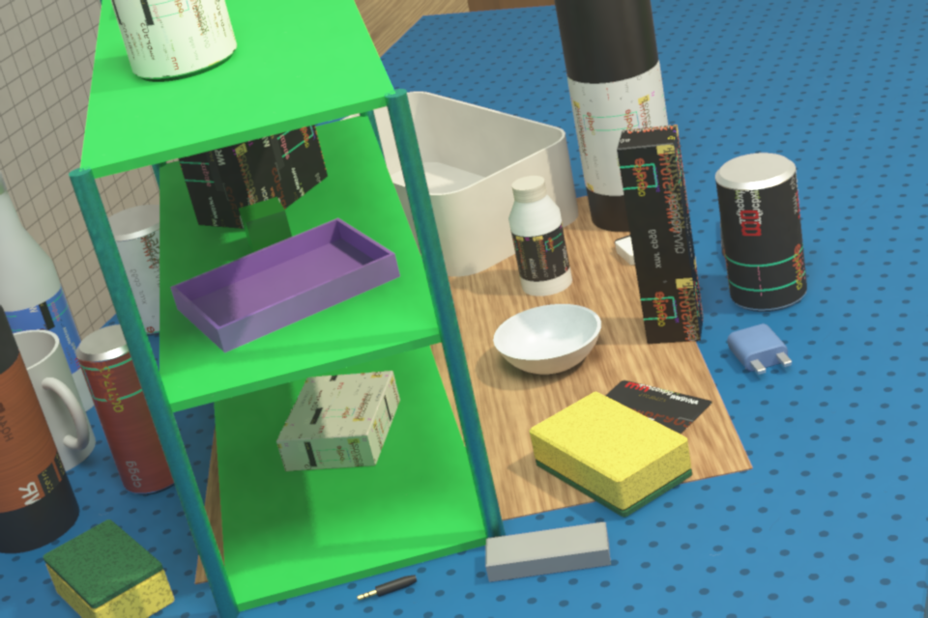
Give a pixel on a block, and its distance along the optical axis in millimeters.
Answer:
[265, 223], 1150 millimeters

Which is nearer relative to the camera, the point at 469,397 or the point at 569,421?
the point at 469,397

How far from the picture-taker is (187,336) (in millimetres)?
1065

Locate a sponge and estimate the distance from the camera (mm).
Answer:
[611, 453], 1089 mm

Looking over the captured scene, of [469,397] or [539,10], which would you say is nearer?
[469,397]

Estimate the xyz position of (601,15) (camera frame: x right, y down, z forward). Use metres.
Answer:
(0.125, -0.265, 1.372)

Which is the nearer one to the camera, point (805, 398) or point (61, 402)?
point (805, 398)

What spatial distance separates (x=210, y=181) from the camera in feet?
3.95

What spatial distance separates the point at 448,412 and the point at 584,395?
11.2cm

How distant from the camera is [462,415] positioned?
102.2 cm

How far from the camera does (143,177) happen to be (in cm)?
188.8

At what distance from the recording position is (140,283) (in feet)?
4.75

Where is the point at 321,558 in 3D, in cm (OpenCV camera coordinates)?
(-10.3, 18.0, 109.1)

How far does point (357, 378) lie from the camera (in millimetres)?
1250

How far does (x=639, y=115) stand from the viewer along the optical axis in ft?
4.66

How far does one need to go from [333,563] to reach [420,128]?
733 mm

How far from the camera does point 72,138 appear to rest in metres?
1.76

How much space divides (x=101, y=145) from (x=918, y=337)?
659 millimetres

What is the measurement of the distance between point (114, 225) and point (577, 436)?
0.56 m
